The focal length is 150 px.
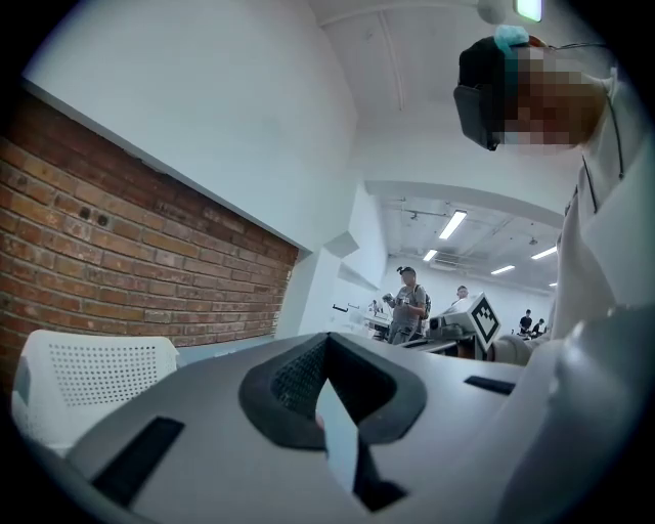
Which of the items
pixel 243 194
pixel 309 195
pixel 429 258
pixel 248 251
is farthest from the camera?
pixel 429 258

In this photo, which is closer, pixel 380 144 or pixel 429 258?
pixel 380 144

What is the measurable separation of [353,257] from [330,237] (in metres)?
0.590

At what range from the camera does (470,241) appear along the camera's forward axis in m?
3.007

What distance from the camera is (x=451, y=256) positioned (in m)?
3.921

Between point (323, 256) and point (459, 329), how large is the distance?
3.007 feet

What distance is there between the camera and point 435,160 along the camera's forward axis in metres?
1.046

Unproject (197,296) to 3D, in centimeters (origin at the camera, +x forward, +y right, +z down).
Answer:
(49.7, -52.0, 14.5)

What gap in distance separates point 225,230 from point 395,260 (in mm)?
5132

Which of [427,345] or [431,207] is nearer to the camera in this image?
[427,345]

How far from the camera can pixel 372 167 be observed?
4.086ft

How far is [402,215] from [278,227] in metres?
3.109

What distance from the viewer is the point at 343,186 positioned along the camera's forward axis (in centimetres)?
114.6

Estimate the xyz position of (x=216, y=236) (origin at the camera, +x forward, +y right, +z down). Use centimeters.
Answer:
(53.7, -44.7, -9.2)

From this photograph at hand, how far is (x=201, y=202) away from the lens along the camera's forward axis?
0.449m

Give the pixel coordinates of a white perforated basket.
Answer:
[87,375]

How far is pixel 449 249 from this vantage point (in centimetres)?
365.6

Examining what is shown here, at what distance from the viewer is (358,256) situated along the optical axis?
70.15 inches
